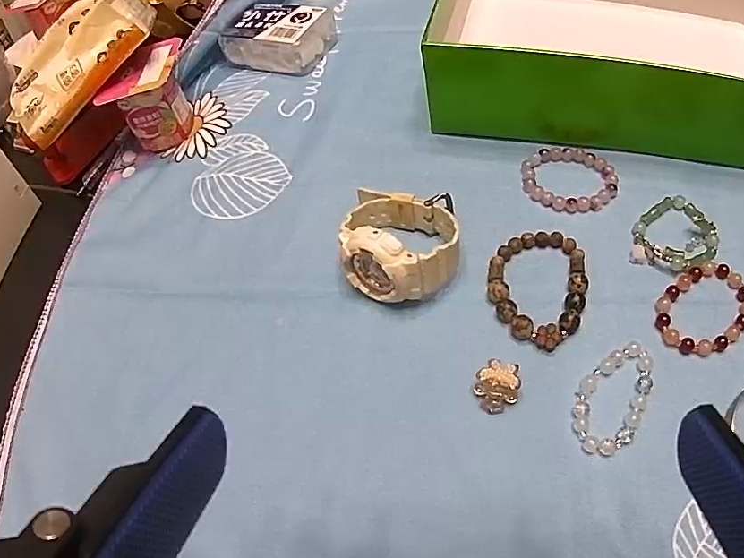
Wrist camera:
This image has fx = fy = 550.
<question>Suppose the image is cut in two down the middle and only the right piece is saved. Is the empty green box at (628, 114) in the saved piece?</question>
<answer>yes</answer>
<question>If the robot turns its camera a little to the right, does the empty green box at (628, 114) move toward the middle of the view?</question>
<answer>yes</answer>
